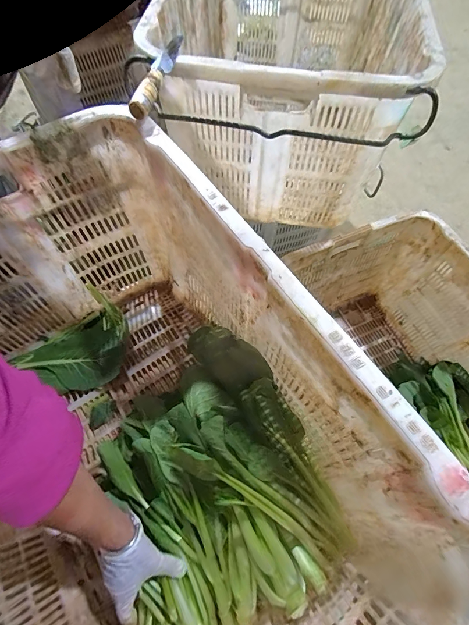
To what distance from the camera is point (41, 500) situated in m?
0.299

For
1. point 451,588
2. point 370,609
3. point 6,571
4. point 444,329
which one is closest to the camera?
point 451,588

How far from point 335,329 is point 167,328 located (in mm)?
444

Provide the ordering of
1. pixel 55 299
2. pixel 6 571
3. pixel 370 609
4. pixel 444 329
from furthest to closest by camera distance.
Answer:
pixel 444 329, pixel 55 299, pixel 6 571, pixel 370 609

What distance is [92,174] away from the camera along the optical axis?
490 millimetres

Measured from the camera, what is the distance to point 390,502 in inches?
11.87

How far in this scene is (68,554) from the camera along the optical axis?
1.639ft

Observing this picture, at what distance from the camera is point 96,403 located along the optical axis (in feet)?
1.976

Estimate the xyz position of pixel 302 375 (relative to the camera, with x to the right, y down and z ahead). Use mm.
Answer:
(80, 74, 382)

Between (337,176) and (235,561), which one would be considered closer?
(235,561)

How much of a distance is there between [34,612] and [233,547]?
267 mm

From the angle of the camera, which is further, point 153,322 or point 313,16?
point 313,16

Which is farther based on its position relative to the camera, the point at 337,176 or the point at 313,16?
the point at 313,16

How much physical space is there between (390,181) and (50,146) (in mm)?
1307

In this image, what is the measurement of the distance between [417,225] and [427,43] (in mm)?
444

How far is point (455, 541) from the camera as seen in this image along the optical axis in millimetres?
247

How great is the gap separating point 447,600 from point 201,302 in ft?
1.673

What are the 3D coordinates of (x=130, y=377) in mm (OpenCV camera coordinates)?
(-199, 124, 622)

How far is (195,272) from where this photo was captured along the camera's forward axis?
22.58 inches

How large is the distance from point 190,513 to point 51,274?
0.452 metres

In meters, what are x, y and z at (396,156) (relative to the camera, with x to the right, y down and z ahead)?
(0.701, -0.673, 1.403)

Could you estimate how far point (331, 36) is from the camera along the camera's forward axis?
0.958 metres

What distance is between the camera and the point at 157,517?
475 mm
